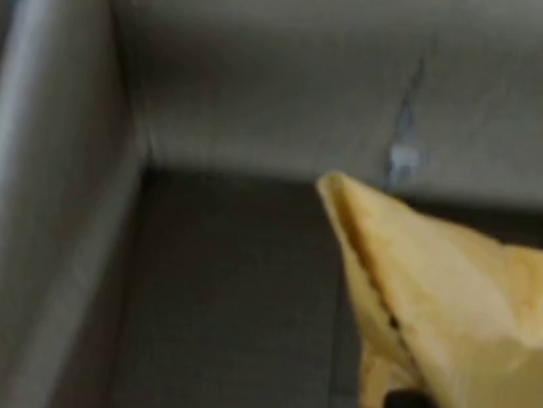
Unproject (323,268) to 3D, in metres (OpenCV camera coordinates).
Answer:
(0.022, 0.028, 0.343)

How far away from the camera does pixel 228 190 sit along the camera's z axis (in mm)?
351

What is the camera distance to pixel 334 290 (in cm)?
34.1

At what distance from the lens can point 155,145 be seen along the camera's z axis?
1.111 ft

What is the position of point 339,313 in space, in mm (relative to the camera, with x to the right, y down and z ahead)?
(29, 46, 338)

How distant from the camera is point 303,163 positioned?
33.9cm

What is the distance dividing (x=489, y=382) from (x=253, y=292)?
22.5cm

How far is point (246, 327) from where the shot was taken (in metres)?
0.332

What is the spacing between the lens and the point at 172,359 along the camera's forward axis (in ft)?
1.065

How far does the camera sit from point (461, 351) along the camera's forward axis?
4.55 inches

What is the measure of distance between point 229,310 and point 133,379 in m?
0.048

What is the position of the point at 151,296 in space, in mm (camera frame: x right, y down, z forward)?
(-50, 39, 333)

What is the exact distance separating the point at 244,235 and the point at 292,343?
0.051 m

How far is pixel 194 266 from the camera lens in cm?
33.8

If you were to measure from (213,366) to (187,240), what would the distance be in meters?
0.055

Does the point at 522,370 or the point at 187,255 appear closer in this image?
the point at 522,370

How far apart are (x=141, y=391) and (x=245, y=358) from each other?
4.4cm

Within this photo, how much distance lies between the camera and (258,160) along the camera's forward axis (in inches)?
13.30

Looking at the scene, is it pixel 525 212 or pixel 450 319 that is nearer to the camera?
pixel 450 319

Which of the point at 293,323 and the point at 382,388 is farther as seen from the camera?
the point at 293,323

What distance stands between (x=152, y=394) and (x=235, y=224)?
80mm
